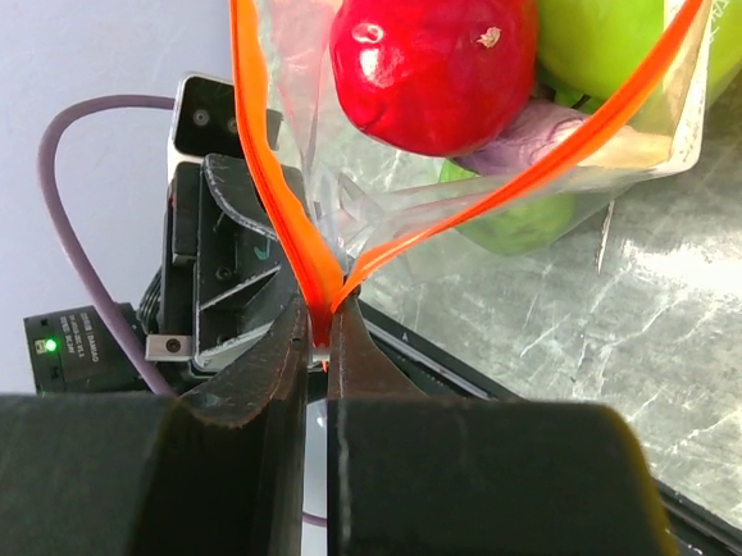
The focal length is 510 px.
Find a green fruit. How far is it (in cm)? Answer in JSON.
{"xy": [527, 228], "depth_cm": 28.7}
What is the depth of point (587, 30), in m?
0.168
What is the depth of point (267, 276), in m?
0.186
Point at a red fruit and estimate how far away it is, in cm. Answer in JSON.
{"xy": [432, 37], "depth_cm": 14.7}
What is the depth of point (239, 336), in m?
0.189
